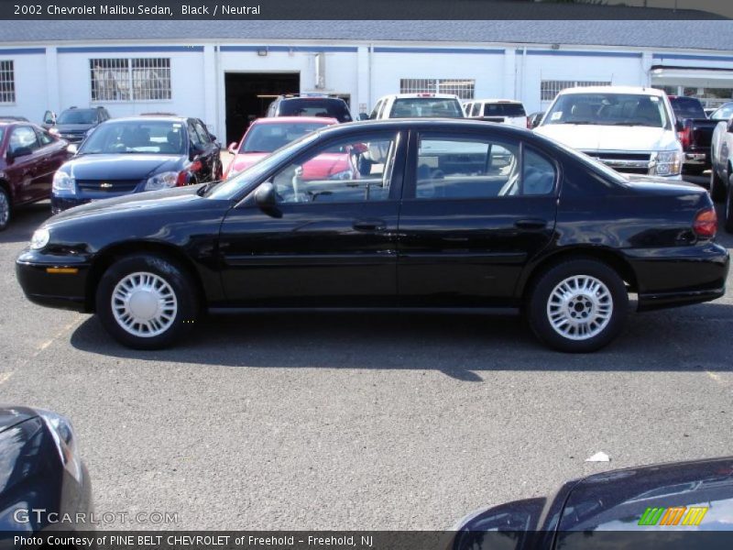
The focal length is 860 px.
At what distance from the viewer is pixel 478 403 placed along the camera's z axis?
17.7 feet

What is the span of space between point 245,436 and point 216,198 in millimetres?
2198

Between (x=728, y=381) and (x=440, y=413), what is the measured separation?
6.97ft

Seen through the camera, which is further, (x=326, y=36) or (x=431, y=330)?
(x=326, y=36)

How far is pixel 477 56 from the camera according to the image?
32969 mm

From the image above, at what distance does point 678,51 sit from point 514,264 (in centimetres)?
3144

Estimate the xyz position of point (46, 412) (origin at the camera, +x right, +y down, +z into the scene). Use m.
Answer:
(-1.16, 0.50, 3.11)

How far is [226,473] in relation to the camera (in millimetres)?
4410

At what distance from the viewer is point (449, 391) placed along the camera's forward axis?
5.59 metres

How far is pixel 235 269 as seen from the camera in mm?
6289

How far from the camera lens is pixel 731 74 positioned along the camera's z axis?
35.3 metres

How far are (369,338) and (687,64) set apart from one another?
31817 mm

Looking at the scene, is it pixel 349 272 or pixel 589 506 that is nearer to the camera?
pixel 589 506

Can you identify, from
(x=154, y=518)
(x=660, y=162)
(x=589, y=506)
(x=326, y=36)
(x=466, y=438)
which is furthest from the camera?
(x=326, y=36)

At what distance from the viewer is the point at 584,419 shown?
17.0ft

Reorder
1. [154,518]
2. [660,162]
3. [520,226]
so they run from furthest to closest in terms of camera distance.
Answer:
1. [660,162]
2. [520,226]
3. [154,518]

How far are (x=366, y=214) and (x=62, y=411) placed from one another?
247cm

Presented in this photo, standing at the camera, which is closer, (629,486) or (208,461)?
(629,486)

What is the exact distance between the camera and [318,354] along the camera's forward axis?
20.9 ft

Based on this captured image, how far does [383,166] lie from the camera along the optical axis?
20.9 feet

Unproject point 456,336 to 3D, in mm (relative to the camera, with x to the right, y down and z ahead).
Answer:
(720, 493, 6832)

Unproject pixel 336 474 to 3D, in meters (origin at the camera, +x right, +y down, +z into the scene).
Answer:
(-0.15, 1.02, 4.41)

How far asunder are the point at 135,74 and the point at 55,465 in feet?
105
